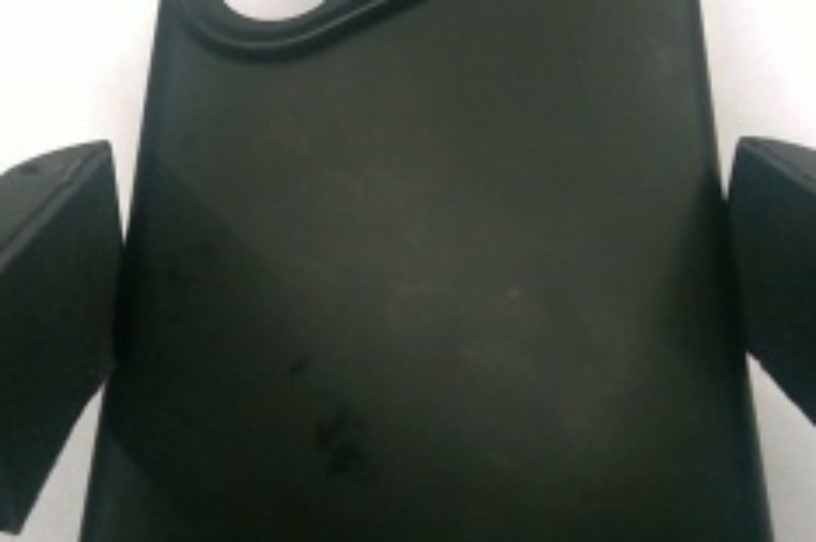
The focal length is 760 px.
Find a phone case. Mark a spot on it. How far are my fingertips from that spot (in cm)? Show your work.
Where the fingertips would meet: pixel (426, 243), depth ≈ 11.2 cm
Phone case: pixel (425, 428), depth ≈ 8.3 cm
Ahead = object depth - fingertip depth = 8.3 - 11.2 = -2.9 cm
Right of the fingertips ≈ -0.2 cm
Down from the fingertips ≈ 1.9 cm
Straight-line distance = sqrt(ahead^2 + right^2 + down^2) = sqrt((-2.9)^2 + (-0.2)^2 + 1.9^2) = 3.5 cm
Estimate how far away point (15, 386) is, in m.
0.071
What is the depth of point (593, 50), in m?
0.095
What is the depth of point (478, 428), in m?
0.083
